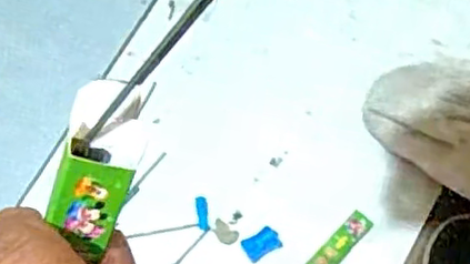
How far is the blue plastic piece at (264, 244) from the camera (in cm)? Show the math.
Edges: (245, 254), (278, 234)
True span ≈ 3.2 cm
Span in the image = √((278 − 245)² + (254 − 234)²) = 39 px
Focal length ≈ 750 px
Depth = focal length × true span ÷ span in the image = 750 × 3.2 ÷ 39 = 61.5 cm
